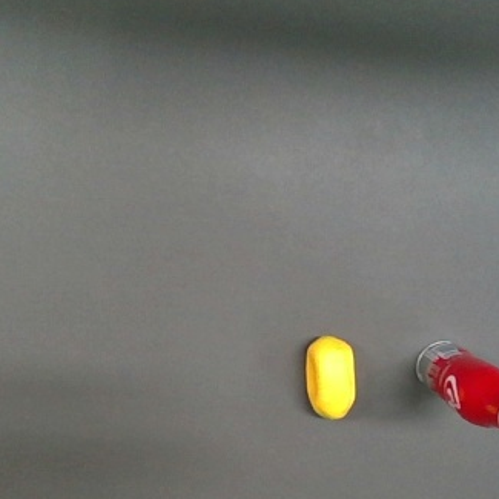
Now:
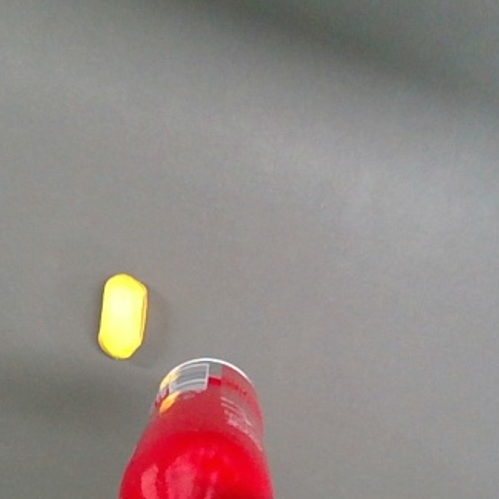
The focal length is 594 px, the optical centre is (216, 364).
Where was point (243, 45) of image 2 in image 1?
[401, 81]
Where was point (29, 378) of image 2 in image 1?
[242, 453]
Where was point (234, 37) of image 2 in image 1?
[391, 76]
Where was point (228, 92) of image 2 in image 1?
[394, 132]
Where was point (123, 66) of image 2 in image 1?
[285, 131]
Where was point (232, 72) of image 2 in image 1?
[395, 111]
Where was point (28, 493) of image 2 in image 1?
out of view
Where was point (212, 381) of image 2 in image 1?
moved
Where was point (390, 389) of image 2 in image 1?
out of view
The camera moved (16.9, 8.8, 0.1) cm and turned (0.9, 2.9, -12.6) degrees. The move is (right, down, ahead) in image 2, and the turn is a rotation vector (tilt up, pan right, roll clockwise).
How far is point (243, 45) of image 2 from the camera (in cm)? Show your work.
In image 1: (401, 81)
Lens distortion: small
With the camera's turn undone = (401, 81) rotated by (-0.9, -2.9, 12.6) degrees = (422, 140)
Shift in x = 422 − 243 = 179 px
Pixels from centre = 422 − 216 = 206 px
Depth = (focal length × move right − pixels from centre × move ahead) ÷ shift = (594 × 16.9 − 206 × 0.1) ÷ 179 = (10038.6 − 20.6) ÷ 179 = 10018 ÷ 179 = 56.0 cm
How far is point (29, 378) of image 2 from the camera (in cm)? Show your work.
In image 1: (242, 453)
Lens distortion: small
With the camera's turn undone = (242, 453) rotated by (-0.9, -2.9, 12.6) degrees = (191, 463)
Shift in x = 191 − 29 = 162 px
Pixels from centre = 191 − 216 = -25 px
Depth = (focal length × move right − pixels from centre × move ahead) ÷ shift = (594 × 16.9 − (-25) × 0.1) ÷ 162 = (10038.6 − (-2.5)) ÷ 162 = 10041.1 ÷ 162 = 62.0 cm
